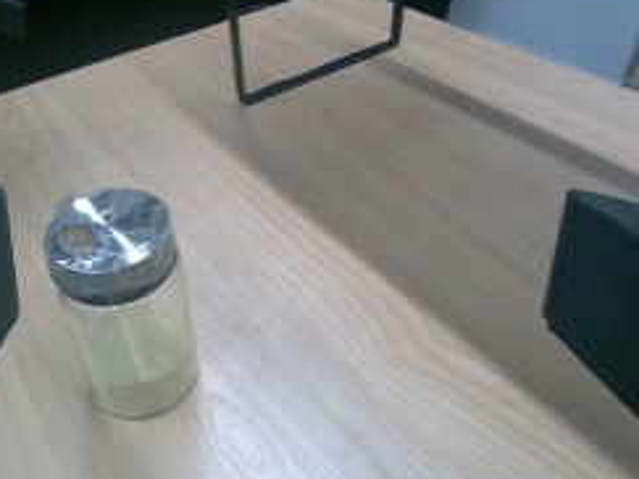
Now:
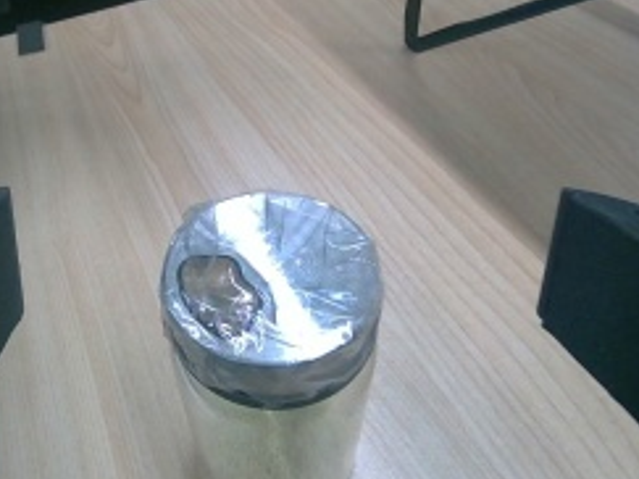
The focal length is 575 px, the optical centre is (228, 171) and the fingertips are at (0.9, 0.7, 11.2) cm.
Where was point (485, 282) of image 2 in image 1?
[289, 255]
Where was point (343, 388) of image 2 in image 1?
[157, 287]
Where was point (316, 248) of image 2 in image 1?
[134, 212]
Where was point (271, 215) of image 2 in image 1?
[106, 199]
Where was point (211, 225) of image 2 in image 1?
[73, 209]
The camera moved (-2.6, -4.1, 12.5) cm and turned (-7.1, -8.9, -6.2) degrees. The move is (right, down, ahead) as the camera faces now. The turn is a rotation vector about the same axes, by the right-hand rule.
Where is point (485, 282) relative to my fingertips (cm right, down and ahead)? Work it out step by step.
In image 1: (289, 255)
Lens distortion: small
With the camera's turn undone = (289, 255) rotated by (7.1, 8.9, 6.2) degrees = (374, 196)
Disparity in x = 374 - 485 = -111 px
Pixels from centre = 374 - 228 = 146 px
Depth = (focal length * move right - pixels from centre * move ahead) / disparity = (575 * (-2.6) - 146 * 12.5) / (-111) = (-1495 - 1825) / (-111) = -3320 / (-111) = 29.9 cm
Right of the camera = (x - centre x) * depth / focal length = (485 - 228) * 29.9 / 575 = 13.4 cm
Down from the camera = (y - centre y) * depth / focal length = (282 - 171) * 29.9 / 575 = 5.8 cm
From the fingertips = (right, down, depth) - fingertips = (13.4, 5.8, 29.9) - (0.9, 0.7, 11.2) = (12.5, 5.1, 18.7) cm
Between the fingers? no
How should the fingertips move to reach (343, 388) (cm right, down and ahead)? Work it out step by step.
In image 1: (157, 287)
Lens distortion: small
With the camera's turn undone = (157, 287) rotated by (7.1, 8.9, 6.2) degrees = (239, 210)
Disparity in y = 210 - 388 = -178 px
Pixels from centre = 210 - 171 = 39 px
Depth = (focal length * move down - pixels from centre * move ahead) / disparity = (575 * (-4.1) - 39 * 12.5) / (-178) = (-2357.5 - 487.5) / (-178) = -2845 / (-178) = 16.0 cm
Right of the camera = (x - centre x) * depth / focal length = (343 - 228) * 16.0 / 575 = 3.2 cm
Down from the camera = (y - centre y) * depth / focal length = (388 - 171) * 16.0 / 575 = 6.0 cm
From the fingertips = (right, down, depth) - fingertips = (3.2, 6.0, 16.0) - (0.9, 0.7, 11.2) = (2.3, 5.3, 4.8) cm
Between the fingers? no
